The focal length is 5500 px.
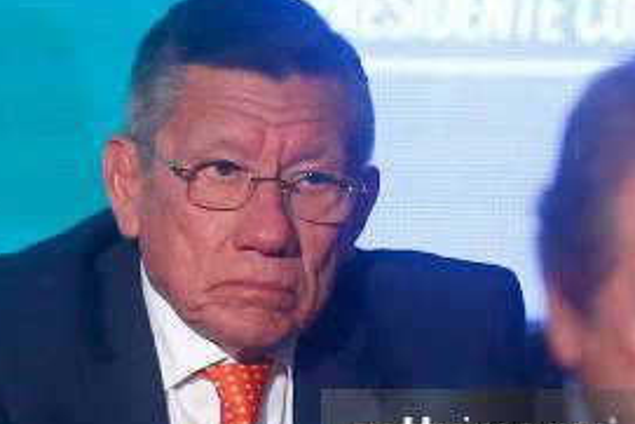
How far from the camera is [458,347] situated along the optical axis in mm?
7231

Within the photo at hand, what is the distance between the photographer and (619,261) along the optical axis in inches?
273

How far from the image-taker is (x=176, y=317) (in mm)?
7442

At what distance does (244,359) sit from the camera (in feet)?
24.2

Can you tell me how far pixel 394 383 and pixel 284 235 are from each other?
9.7 inches

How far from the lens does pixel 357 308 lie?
735cm

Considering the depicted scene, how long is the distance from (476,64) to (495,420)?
1.59 feet

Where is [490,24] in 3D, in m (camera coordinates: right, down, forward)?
(0.23, -0.25, 7.25)

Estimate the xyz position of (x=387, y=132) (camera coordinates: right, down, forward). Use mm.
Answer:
(93, -105, 7261)

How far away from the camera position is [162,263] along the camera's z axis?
7438mm

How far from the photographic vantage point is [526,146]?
283 inches

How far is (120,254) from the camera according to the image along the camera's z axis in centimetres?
750

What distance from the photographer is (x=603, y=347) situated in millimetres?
6997

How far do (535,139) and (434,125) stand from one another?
148 mm

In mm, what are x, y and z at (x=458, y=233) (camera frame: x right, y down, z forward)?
(185, 28, 7241)

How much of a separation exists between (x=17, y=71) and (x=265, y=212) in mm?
376

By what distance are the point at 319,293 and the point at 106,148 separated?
345 mm

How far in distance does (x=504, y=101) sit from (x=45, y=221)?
637mm
